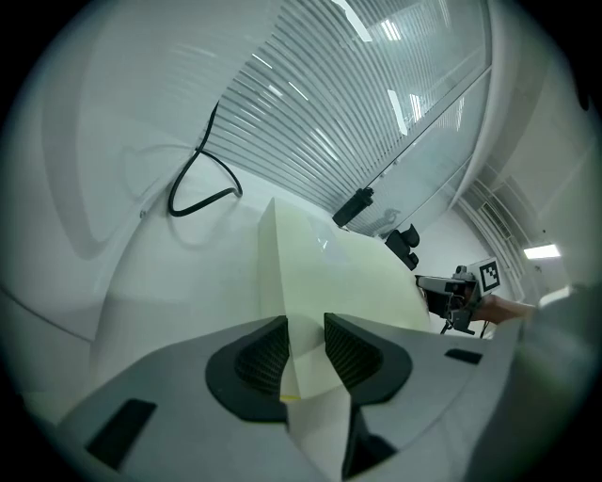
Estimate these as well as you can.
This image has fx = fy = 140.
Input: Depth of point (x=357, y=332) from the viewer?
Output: 7.5 cm
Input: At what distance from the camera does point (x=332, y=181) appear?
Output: 55.8 cm
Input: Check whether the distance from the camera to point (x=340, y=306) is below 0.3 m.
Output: yes
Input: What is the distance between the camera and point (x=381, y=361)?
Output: 4.7 cm
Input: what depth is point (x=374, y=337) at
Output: 6.6 cm
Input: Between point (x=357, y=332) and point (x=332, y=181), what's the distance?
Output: 58.2 cm
